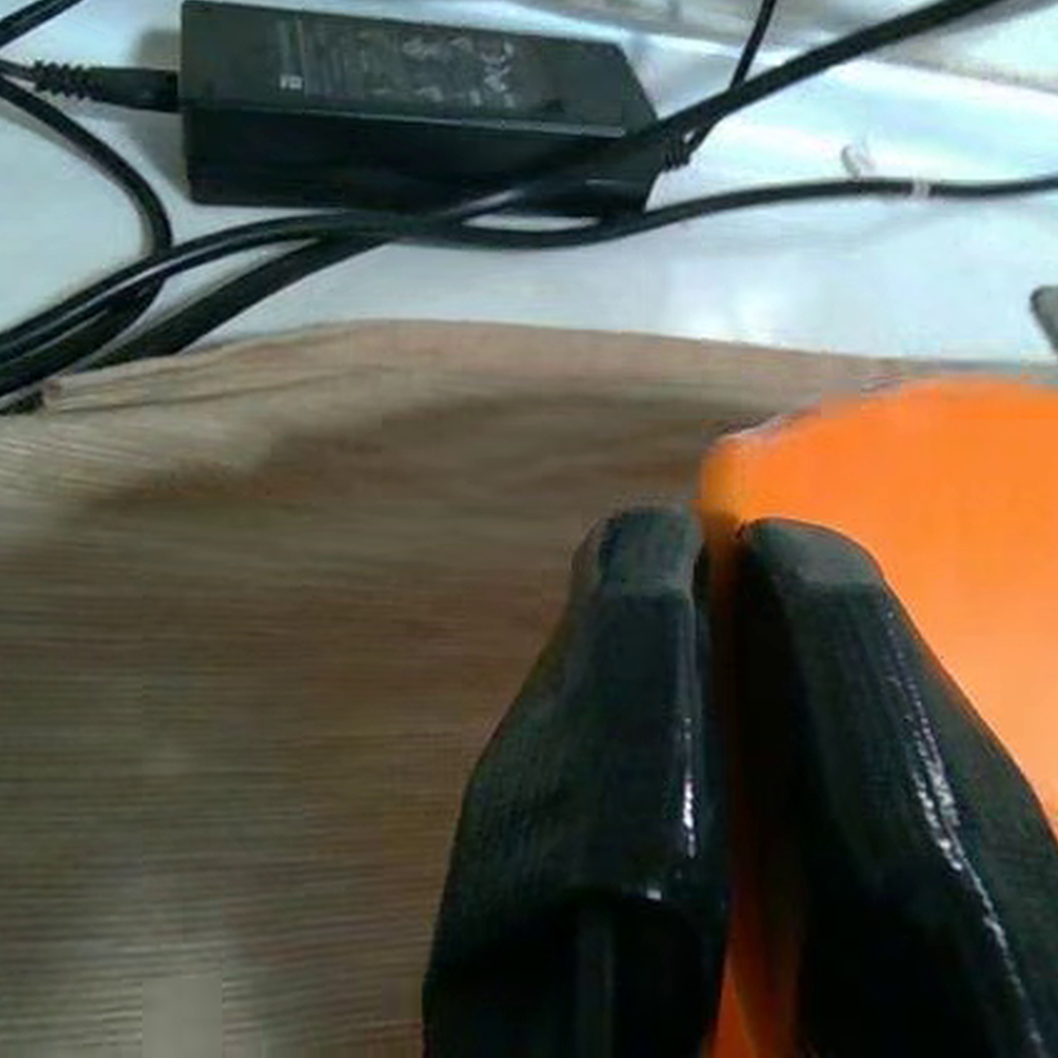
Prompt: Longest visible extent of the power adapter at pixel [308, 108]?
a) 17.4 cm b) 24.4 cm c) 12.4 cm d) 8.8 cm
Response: c

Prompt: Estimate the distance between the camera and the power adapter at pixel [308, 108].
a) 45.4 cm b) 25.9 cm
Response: b

